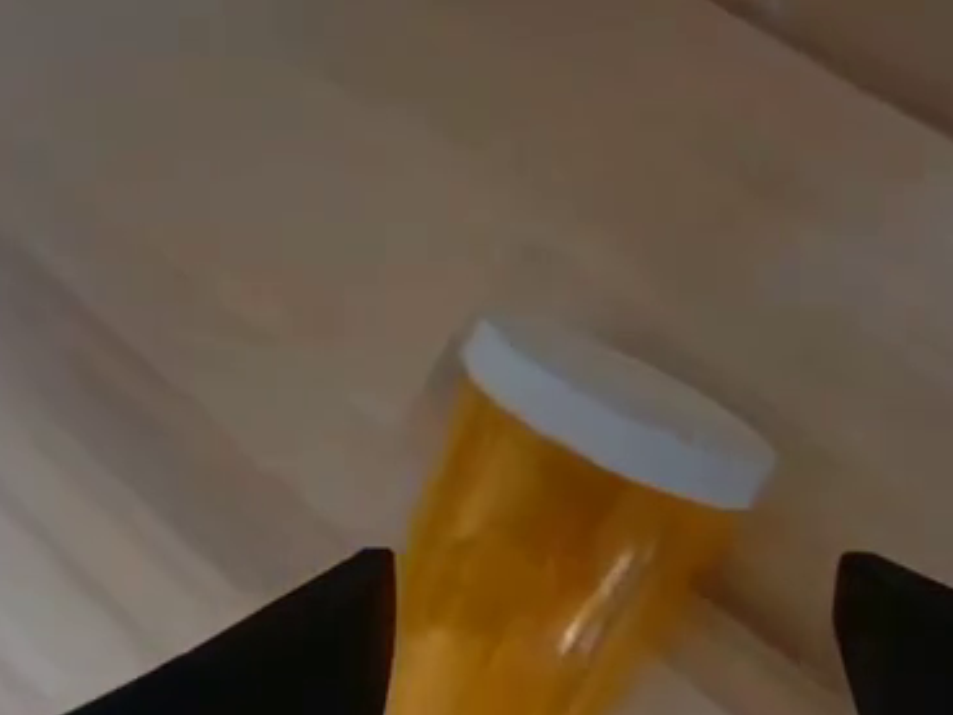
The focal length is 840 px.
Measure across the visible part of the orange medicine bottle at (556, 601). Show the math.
Physical size ≈ 4.8 cm
Edges: (410, 528), (662, 655)
Size in pixels = √((662 - 410)² + (655 - 528)²) = 282 px
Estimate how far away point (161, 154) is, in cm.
16.9
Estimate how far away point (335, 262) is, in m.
0.158
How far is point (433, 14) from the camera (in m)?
0.148
